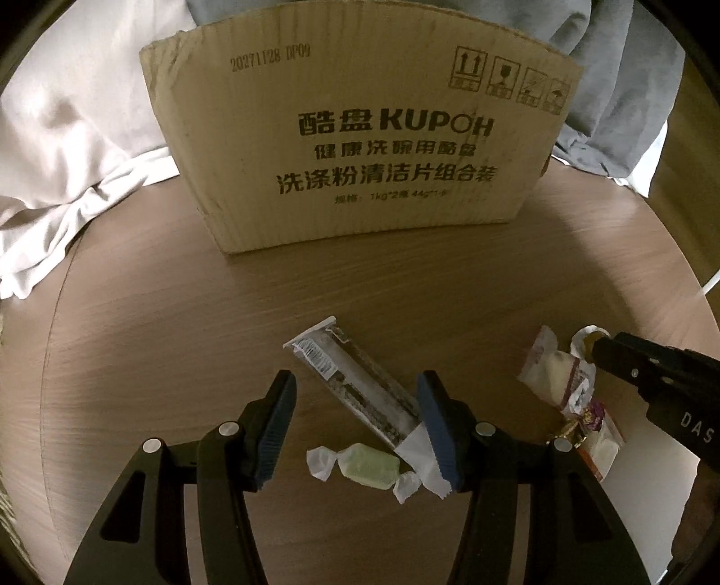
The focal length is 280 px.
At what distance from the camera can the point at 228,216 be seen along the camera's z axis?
0.144 m

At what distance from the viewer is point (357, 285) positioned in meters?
0.165

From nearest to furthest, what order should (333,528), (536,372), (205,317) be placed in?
(333,528) < (536,372) < (205,317)

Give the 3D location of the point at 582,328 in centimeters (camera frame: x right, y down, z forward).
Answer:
(16.3, 1.7, 15.1)

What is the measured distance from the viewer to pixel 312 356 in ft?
0.420

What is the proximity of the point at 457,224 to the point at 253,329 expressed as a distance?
0.159m

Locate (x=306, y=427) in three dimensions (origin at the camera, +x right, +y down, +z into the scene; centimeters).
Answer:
(-2.4, 5.9, 12.3)

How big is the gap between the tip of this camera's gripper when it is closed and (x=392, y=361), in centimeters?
2.2

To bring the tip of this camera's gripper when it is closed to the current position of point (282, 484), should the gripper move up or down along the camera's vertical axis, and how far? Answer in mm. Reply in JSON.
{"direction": "down", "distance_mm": 51}

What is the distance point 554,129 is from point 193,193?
21.7 cm

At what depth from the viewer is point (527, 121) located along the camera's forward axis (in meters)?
0.109

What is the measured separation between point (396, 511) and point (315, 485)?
4.0 cm

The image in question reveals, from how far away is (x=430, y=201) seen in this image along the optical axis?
0.545 feet

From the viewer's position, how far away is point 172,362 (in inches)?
5.39

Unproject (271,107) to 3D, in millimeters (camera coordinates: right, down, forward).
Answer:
(-37, -85, 93)

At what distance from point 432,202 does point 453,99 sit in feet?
0.241

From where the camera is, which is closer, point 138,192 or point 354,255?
point 354,255

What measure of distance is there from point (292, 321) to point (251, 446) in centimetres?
9.0

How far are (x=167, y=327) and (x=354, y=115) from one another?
6.45 inches

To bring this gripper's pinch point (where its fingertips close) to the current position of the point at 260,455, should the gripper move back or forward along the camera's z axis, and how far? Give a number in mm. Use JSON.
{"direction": "back", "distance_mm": 62}

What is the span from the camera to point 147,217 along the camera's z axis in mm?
207

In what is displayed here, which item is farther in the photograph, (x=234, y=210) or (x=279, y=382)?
(x=234, y=210)

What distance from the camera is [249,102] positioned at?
88 mm

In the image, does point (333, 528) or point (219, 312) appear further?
point (219, 312)

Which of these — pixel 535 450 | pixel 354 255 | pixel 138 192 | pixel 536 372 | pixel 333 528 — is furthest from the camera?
pixel 138 192

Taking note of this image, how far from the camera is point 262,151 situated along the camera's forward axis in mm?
113

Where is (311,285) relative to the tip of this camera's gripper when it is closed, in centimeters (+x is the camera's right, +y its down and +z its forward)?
(-2.7, -4.7, 3.5)
